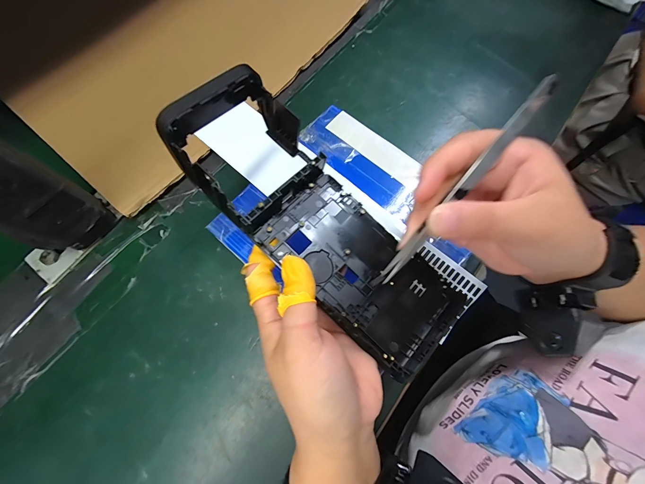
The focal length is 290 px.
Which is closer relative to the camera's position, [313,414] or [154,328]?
[313,414]

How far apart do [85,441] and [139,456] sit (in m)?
0.046

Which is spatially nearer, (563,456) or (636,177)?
(563,456)

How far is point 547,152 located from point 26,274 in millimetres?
419

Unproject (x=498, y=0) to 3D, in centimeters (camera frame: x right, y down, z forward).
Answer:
(24.4, -33.6, 39.9)

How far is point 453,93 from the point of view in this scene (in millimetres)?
332

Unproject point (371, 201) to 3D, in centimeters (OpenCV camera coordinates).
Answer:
(4.7, -3.9, 27.7)

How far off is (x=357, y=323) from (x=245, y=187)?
0.580 ft

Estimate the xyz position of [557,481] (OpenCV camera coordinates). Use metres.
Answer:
(0.132, 0.134, 0.161)

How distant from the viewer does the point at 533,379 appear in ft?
0.670

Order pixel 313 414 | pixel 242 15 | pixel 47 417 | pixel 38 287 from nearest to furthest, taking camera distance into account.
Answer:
pixel 313 414
pixel 47 417
pixel 38 287
pixel 242 15

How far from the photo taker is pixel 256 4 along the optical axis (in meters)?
0.396

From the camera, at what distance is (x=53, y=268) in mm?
268

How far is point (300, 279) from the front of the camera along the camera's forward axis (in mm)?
163

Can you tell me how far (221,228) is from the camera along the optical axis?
273 millimetres

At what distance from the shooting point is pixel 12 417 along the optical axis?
23.3 centimetres

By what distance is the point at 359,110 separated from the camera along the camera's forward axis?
1.058 feet

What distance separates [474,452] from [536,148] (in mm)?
194

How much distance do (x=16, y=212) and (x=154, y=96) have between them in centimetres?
25.6

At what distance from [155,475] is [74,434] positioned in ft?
0.252

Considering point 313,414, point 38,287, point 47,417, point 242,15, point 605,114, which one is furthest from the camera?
point 605,114

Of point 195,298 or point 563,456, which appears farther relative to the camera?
point 195,298

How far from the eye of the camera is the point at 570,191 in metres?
0.153
